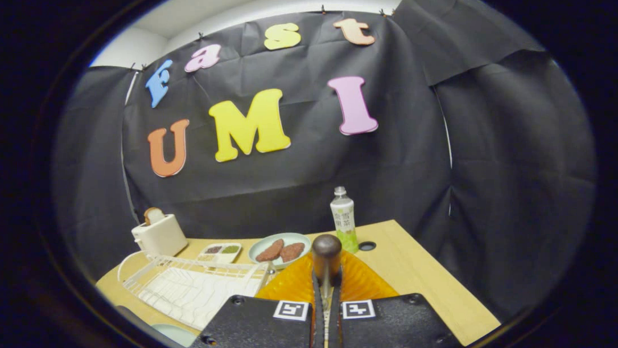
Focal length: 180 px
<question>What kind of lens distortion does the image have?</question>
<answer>Strong fisheye curvature with dark edges</answer>
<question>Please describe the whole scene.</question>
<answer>A light wooden table stands in front of a black cloth backdrop with colourful letters reading "Fast UMI". On the table are a white toaster with bread in it, a white wire rack, a plate with brown pieces of food and a plastic bottle. A gripper with square black-and-white markers reaches in from the bottom of the view.</answer>
<question>Work out how far pixel [338, 74] is from the camera's viewpoint. Reply in plain English.</question>
<answer>About 70.8 centimetres.</answer>
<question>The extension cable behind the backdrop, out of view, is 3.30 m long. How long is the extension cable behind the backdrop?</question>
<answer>The extension cable is 3.30 m long.</answer>
<question>Give me the depth of the green-labelled bottle located at [343, 218]. Reply in plain English.</question>
<answer>That's 41.8 centimetres.</answer>
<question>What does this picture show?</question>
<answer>It shows a fisheye view of a gripper in front of a wooden table with a toaster, a rack, a plate of food and a bottle, with colourful letters on a black backdrop behind.</answer>
